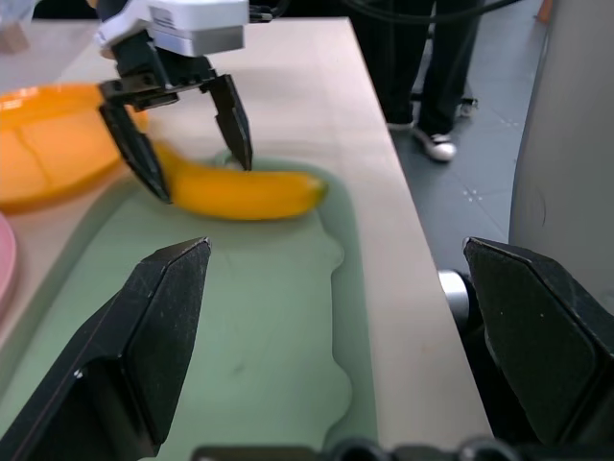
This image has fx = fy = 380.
(1) the depth at the surface at (x=420, y=433)? No need to be exact.
Solution: 7 inches
(2) does the surface at (x=392, y=405) sit further than 3.9 inches away from the lens
Solution: yes
(3) Please determine how far apart the surface at (x=20, y=363) and the surface at (x=393, y=393) are. No need to be exact.
Solution: 8 inches
(4) the depth at the surface at (x=393, y=393)? No need to be exact.
Solution: 8 inches
